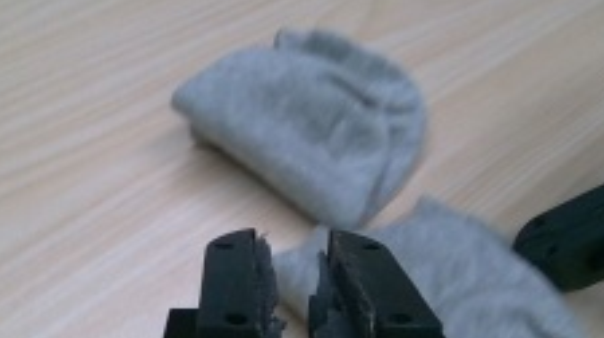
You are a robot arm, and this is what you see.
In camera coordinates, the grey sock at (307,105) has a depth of 204 millimetres.
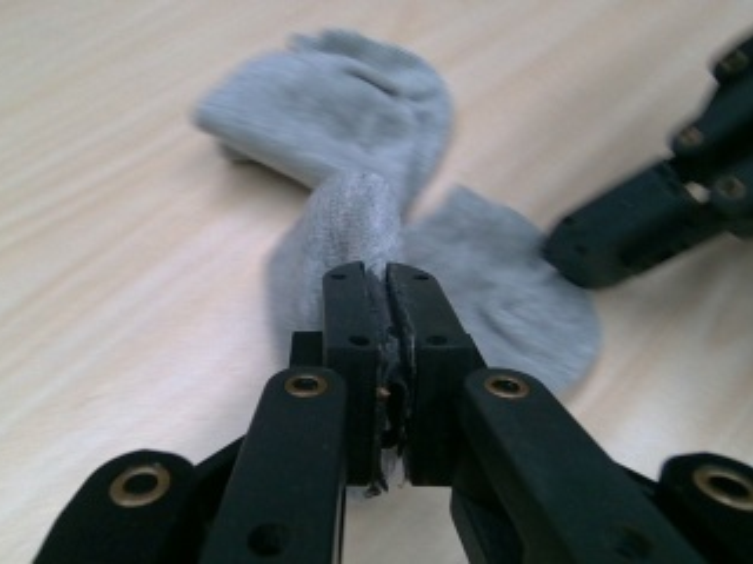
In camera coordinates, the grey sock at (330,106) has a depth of 174 millimetres.
